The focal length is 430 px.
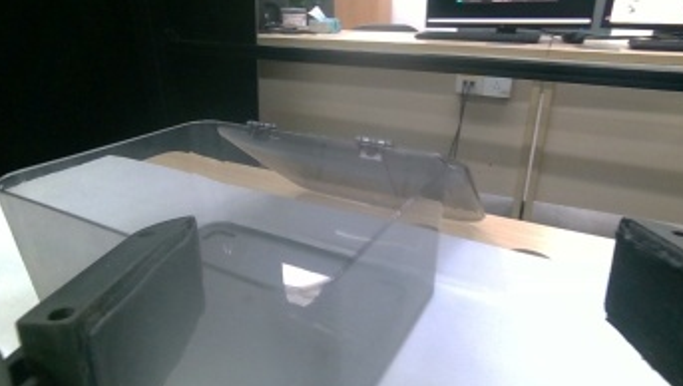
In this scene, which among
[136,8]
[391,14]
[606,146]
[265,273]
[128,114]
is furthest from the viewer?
[391,14]

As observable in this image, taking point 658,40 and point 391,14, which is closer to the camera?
point 658,40

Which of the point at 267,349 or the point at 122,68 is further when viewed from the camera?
the point at 122,68

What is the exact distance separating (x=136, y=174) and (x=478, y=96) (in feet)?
4.041

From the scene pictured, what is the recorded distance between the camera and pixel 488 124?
1398 mm

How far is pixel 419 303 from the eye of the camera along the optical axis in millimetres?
275

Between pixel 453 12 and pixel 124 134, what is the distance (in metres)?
1.298

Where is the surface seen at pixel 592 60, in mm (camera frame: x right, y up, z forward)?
(703, 371, 1175)

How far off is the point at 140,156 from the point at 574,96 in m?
1.291

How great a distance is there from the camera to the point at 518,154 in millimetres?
1401

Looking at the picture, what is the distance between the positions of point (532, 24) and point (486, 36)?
189mm

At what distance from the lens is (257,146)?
0.371m

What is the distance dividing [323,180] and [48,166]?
0.605 feet

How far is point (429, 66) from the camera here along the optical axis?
106.7 centimetres

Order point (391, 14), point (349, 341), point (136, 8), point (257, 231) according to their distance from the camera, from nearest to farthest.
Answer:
point (349, 341), point (257, 231), point (136, 8), point (391, 14)

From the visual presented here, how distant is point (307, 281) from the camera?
324 millimetres

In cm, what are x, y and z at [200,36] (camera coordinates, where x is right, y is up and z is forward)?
(-44.4, 49.4, 140.1)

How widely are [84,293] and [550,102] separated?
4.746ft

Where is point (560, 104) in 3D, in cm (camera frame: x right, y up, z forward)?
(67.4, 27.2, 129.5)

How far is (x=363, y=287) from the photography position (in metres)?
0.184

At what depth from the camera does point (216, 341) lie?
20.7 cm

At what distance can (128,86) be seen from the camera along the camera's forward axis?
5.072 ft

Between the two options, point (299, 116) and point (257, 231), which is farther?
point (299, 116)
